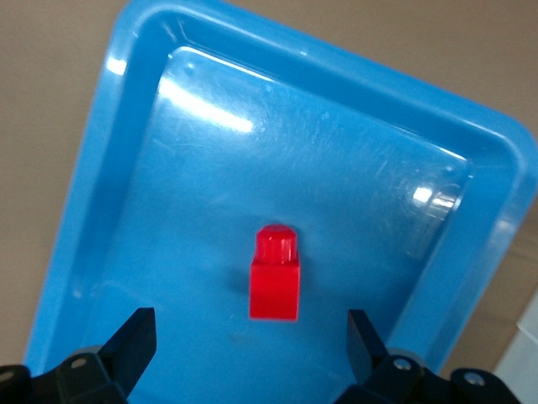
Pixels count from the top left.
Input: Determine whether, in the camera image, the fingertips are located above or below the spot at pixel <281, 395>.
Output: Above.
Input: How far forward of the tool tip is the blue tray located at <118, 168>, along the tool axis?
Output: 6 cm.
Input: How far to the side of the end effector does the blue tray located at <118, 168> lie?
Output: 9 cm left.
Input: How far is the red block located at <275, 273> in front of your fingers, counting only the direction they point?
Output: 4 cm.
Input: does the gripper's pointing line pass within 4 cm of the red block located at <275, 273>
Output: Yes.
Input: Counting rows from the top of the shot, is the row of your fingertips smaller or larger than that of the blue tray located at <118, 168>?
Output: Larger.
